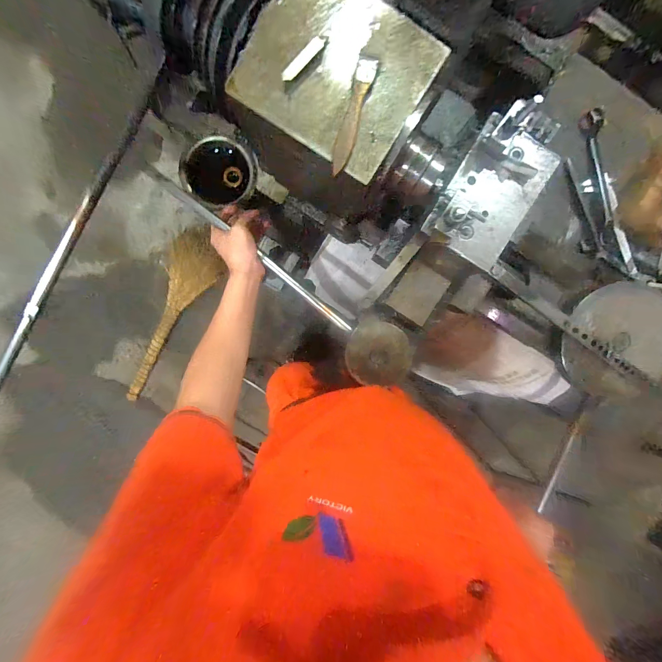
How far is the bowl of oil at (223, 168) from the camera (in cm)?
54.7
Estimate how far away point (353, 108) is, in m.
0.293
